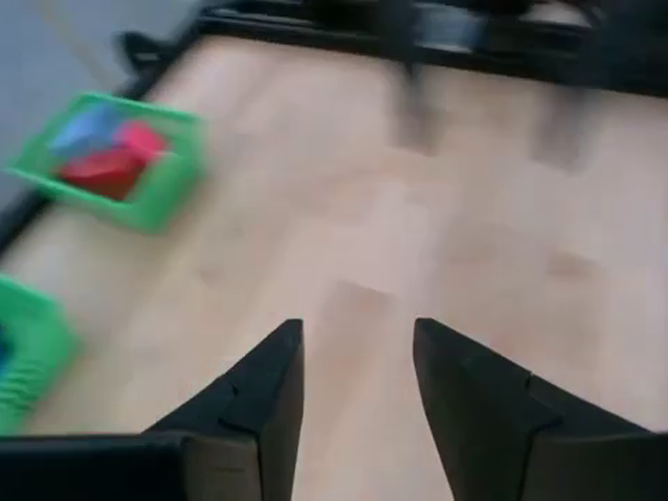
Which of the surface at (465, 155) or the surface at (355, 280) is the shorter distance from the camera? Answer in a sentence.

The surface at (355, 280) is the nearer one.

Which of the surface at (181, 245) or the surface at (42, 81) is the shorter distance from the camera? Answer in a sentence.

The surface at (181, 245) is the nearer one.

Which of the surface at (56, 57) or the surface at (141, 123) is the shorter distance from the camera? Answer in a sentence.

The surface at (141, 123) is the nearer one.

Need depth of the surface at (624, 223) from the camera. I need it in cm. Tell me briefly.

Depth: 35.7 cm.

